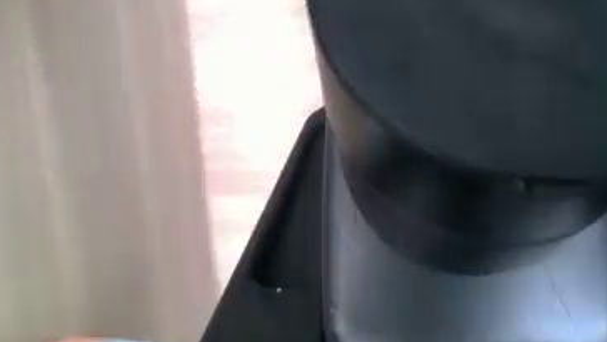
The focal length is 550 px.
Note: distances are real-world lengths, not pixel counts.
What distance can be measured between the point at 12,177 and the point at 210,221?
0.870 ft

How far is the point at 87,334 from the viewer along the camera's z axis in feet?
1.650

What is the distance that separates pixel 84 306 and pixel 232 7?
32.1 cm

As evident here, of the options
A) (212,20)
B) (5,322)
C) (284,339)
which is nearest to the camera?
(284,339)

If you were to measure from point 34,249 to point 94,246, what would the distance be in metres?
0.059

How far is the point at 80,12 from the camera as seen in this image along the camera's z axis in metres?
0.477

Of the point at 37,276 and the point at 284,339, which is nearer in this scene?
the point at 284,339

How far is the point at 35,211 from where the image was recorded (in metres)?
0.450

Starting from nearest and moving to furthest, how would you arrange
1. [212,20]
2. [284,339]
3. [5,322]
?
1. [284,339]
2. [5,322]
3. [212,20]

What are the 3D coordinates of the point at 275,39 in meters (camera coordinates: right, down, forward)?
(-0.026, -0.139, 0.576)

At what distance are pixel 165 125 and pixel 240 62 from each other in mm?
103

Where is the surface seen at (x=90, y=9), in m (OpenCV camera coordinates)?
(-0.177, -0.138, 0.486)

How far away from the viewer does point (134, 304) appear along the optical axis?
0.554m

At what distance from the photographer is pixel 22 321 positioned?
1.456 feet

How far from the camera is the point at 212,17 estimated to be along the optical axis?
599 mm

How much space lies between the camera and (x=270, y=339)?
0.076 meters

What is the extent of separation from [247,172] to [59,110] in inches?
8.66

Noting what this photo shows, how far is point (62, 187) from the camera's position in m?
0.471

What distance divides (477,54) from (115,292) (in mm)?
536

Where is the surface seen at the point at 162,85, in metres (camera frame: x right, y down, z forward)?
(-0.139, -0.088, 0.575)

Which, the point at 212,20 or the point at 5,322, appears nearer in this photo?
the point at 5,322

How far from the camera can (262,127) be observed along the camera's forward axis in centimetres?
60.9
